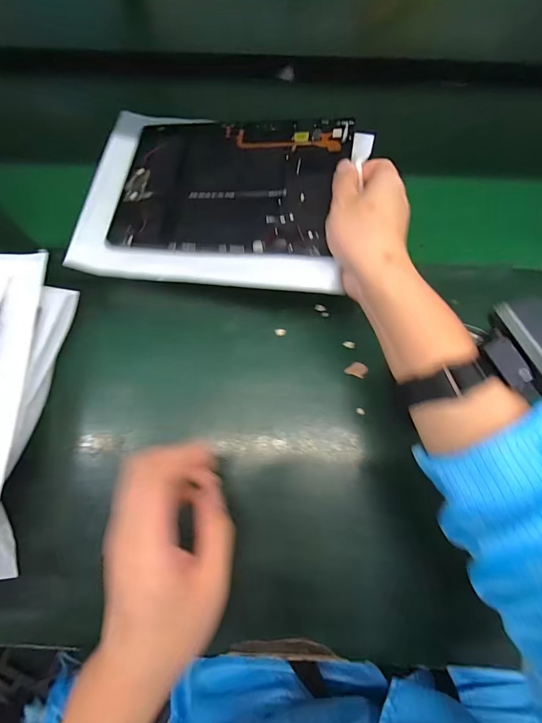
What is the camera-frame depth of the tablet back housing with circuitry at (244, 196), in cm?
36.8
